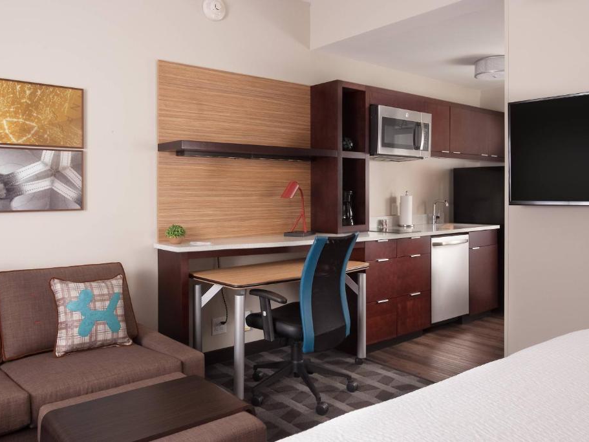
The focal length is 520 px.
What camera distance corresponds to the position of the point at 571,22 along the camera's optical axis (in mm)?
2880

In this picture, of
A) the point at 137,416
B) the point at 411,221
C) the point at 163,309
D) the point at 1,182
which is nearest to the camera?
the point at 137,416

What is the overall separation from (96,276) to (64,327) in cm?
42

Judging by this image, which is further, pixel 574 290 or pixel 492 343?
pixel 492 343

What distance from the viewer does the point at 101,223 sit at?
3269 mm

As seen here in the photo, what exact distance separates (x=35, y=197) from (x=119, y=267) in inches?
24.8

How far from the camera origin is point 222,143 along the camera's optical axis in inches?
139

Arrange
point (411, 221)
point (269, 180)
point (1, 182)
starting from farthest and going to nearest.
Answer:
point (411, 221) > point (269, 180) > point (1, 182)

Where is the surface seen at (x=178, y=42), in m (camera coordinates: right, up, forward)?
(-0.81, 1.24, 3.59)

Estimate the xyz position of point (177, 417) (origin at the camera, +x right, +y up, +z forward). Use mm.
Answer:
(-431, -721, 1895)

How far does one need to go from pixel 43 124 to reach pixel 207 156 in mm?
1088

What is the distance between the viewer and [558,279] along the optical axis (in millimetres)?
3034

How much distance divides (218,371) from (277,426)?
0.98m

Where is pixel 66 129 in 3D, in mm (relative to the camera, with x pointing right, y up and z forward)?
(-1374, 549, 3088)

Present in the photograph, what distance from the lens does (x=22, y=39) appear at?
9.60 ft

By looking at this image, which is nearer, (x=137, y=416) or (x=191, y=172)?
(x=137, y=416)

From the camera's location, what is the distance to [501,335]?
15.3ft

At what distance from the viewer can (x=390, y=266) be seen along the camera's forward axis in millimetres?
4253

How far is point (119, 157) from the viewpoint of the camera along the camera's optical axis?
10.9ft

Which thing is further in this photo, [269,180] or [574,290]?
[269,180]

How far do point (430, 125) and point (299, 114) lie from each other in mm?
1338

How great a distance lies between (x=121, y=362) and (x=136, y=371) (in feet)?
0.39

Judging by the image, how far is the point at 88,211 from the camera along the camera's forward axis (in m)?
3.21
